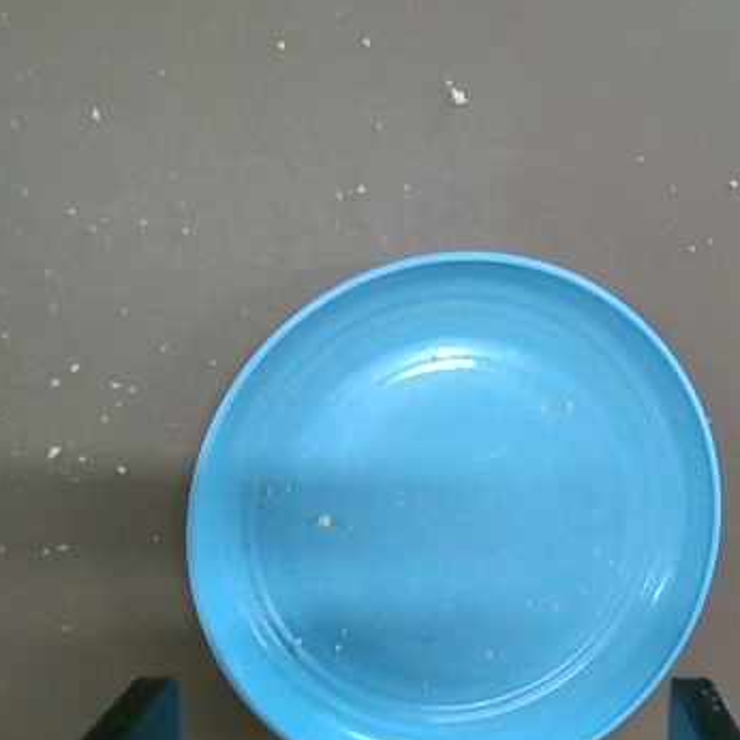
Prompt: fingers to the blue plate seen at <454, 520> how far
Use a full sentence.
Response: Right now, the blue plate seen at <454, 520> is 6.1 inches from the gripper tips.

